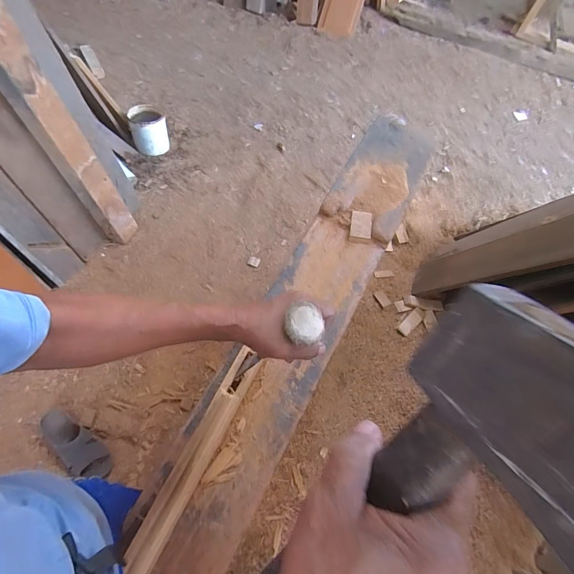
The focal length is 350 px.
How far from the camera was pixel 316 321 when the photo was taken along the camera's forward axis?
39.7cm

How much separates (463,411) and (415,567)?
78mm

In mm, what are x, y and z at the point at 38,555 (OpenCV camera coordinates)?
(-210, 228, 296)

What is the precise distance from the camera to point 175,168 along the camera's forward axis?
182.0cm

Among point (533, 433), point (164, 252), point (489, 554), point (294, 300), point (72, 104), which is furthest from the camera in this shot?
point (164, 252)

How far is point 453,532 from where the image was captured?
0.171 meters

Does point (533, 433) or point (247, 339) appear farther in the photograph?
point (247, 339)

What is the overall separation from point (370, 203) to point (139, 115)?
4.765ft

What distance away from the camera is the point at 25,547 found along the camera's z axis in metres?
0.290

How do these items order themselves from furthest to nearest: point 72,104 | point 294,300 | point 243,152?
point 243,152
point 72,104
point 294,300

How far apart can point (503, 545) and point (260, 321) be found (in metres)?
0.872

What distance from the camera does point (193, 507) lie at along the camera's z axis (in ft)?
1.867

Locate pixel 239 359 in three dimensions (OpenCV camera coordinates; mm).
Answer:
(-79, 121, 581)

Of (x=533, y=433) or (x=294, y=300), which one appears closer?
(x=533, y=433)

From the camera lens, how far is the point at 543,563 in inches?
29.23

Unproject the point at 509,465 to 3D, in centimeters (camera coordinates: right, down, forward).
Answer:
(9.1, 7.3, 14.4)

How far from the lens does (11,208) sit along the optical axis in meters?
1.141

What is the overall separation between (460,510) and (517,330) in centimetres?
10.3

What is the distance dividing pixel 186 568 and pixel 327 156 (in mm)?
1916

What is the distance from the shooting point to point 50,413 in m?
1.181

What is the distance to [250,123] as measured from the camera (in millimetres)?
2052

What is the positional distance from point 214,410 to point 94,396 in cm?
93.6

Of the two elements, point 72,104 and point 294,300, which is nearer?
point 294,300
